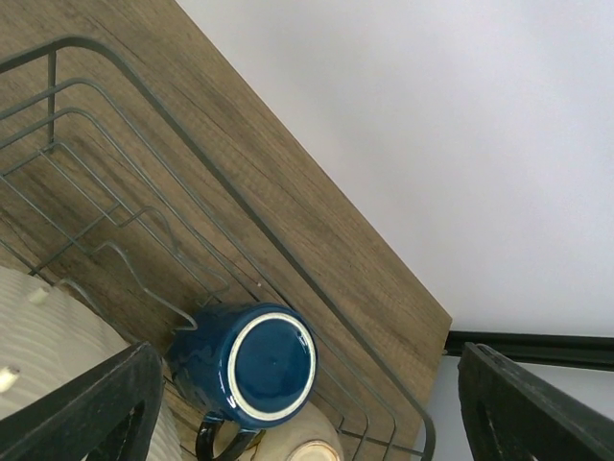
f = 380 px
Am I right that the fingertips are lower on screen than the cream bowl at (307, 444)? no
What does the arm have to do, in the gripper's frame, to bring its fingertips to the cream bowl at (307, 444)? 0.1 cm to the left, then 19.4 cm down, then 11.5 cm forward
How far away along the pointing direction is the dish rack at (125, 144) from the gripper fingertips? 25.0 cm
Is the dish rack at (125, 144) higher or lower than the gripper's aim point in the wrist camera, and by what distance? 0.2 cm up
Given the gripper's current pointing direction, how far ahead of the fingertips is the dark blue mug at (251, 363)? 11.3 cm
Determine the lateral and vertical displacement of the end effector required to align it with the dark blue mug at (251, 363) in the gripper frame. 3.8 cm to the left, then 11.2 cm down
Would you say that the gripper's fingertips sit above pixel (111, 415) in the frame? yes
